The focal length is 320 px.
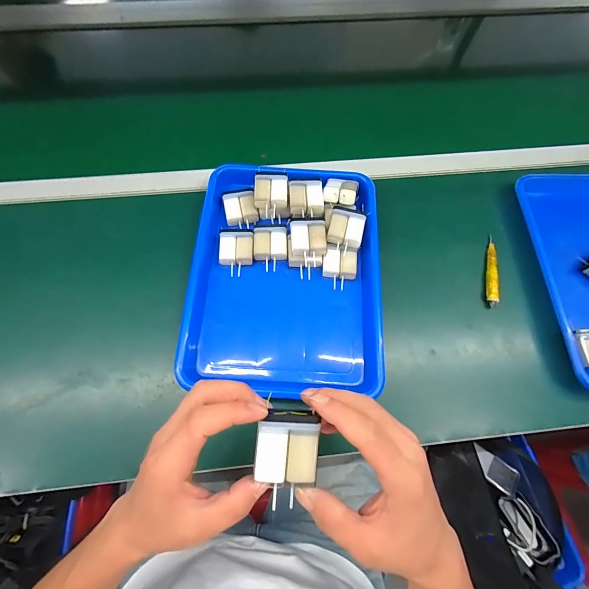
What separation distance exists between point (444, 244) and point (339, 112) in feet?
1.84

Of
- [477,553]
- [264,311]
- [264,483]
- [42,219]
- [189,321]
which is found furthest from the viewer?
[477,553]

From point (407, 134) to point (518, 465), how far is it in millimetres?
852

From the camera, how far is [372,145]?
0.93 m

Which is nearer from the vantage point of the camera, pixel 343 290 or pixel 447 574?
pixel 447 574

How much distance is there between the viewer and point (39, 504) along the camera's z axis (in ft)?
1.80

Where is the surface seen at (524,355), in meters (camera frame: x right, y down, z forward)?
(0.306, 0.080, 0.430)

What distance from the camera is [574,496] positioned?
91.8 cm

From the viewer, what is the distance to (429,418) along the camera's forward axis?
0.40 m

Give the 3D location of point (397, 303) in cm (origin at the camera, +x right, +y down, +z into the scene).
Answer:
(14.8, 1.2, 46.2)

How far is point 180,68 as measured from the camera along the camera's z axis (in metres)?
1.63

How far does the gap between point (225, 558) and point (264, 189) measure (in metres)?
0.47

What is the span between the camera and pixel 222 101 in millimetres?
774

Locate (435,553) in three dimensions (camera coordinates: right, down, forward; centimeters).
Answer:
(10.3, 19.0, 23.8)

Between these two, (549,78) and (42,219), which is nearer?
(42,219)

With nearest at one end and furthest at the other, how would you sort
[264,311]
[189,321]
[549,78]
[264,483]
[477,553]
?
[264,483], [189,321], [264,311], [477,553], [549,78]

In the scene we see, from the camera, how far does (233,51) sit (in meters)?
1.60

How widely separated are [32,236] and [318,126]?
2.336 feet

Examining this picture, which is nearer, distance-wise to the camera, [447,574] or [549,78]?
[447,574]

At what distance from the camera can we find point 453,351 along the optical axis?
434 mm

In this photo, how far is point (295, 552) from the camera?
42.7cm

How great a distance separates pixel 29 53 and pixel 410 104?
156.6 centimetres

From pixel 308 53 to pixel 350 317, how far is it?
6.123 ft
